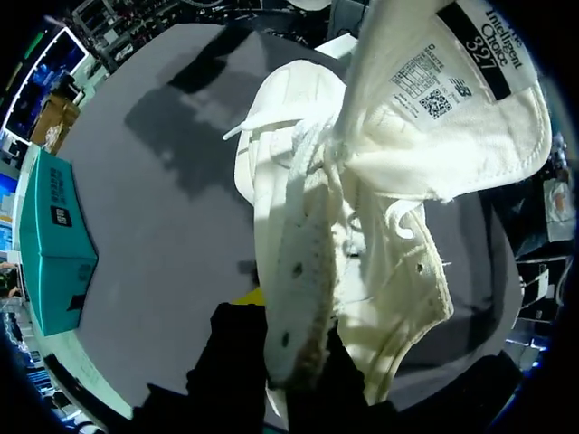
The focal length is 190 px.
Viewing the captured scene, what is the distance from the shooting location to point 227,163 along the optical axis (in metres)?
0.250

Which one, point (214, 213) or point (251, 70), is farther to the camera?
point (251, 70)

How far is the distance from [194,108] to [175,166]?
11.4 cm

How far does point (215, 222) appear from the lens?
238 mm

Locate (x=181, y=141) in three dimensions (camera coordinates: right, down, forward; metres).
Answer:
(-0.163, -0.120, 0.260)

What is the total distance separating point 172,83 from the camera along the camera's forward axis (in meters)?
0.290

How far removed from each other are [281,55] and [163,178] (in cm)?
32.7

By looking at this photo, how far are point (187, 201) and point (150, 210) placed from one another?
7.1 centimetres

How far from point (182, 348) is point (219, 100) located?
1.326 ft

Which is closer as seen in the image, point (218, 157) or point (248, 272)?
point (248, 272)

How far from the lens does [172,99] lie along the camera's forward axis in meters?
0.280

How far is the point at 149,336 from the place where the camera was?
0.690ft

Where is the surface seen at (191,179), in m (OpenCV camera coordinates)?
(-0.131, -0.053, 0.249)

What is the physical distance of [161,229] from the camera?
0.782 ft

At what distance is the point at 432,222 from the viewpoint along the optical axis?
22.7cm

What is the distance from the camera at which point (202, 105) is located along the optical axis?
0.272 metres

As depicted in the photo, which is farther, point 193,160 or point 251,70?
point 251,70
